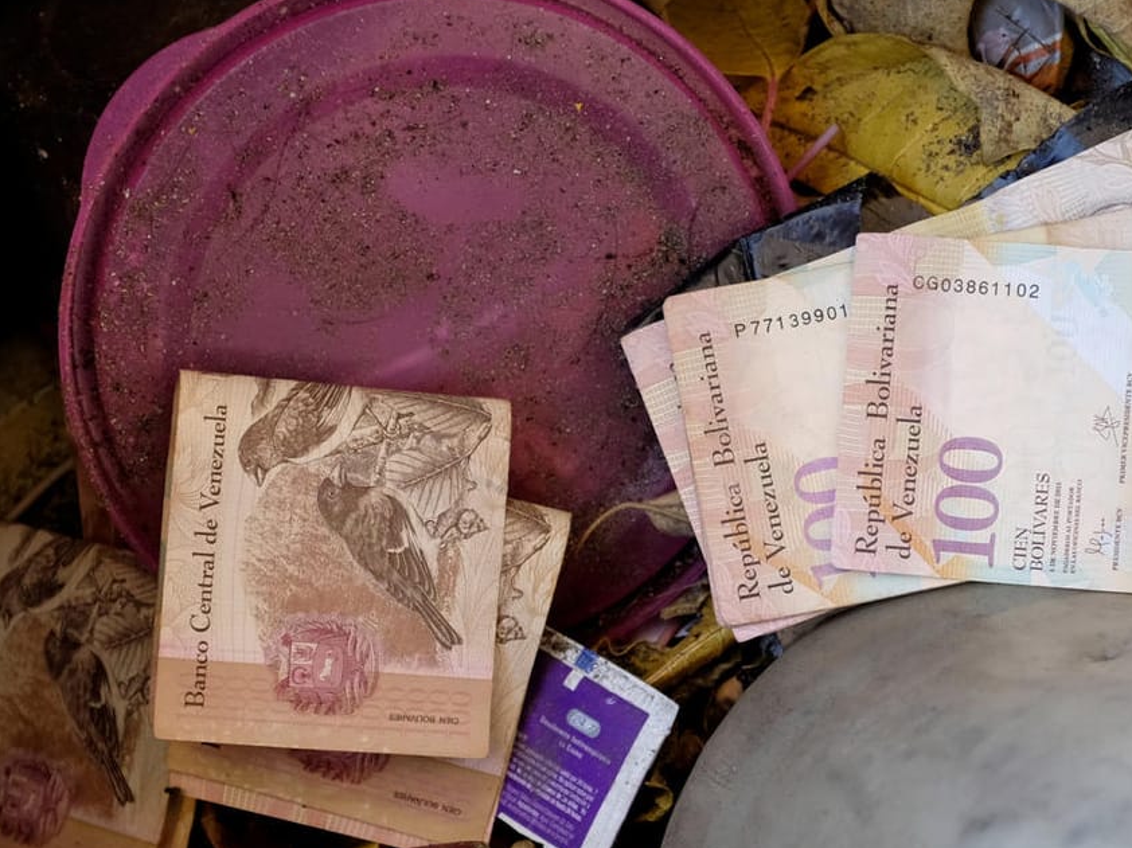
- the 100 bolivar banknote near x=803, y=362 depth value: 40.8 cm
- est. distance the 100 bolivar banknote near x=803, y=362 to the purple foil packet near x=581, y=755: 9.8 cm
